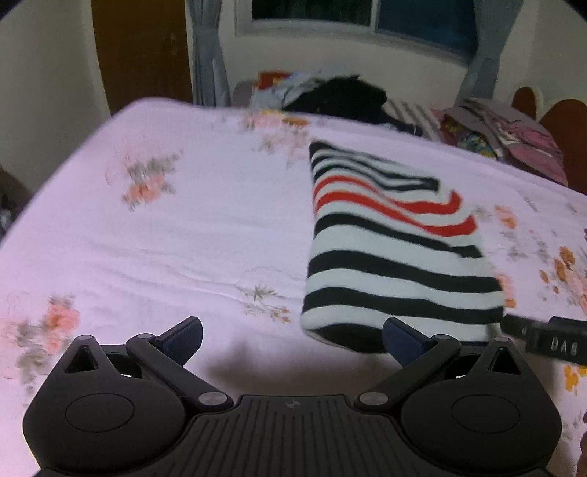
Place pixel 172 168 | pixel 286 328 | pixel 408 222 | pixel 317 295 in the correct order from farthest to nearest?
pixel 172 168 → pixel 408 222 → pixel 286 328 → pixel 317 295

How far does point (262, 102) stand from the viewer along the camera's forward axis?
1.11m

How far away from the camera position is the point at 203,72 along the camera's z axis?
1440mm

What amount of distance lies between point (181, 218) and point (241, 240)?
8.9 cm

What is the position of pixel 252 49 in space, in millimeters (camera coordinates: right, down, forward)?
(-279, -1378, 1450)

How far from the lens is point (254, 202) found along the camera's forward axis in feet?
1.15

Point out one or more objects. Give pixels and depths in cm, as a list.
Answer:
- bed (154, 239): 29.9 cm

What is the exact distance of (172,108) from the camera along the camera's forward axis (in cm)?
51.6

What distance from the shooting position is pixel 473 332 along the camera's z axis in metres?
0.21

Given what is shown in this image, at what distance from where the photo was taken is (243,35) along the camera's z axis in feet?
4.53

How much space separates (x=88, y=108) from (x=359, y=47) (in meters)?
2.21

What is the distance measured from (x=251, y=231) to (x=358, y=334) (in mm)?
173

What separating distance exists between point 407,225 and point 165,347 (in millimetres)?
254

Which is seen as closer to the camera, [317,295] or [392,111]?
[317,295]

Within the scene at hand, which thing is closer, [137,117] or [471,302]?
[471,302]

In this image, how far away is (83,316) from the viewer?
0.741ft

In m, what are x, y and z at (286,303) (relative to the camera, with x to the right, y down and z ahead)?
(-0.007, 0.048, 0.260)

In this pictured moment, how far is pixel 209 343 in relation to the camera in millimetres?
229
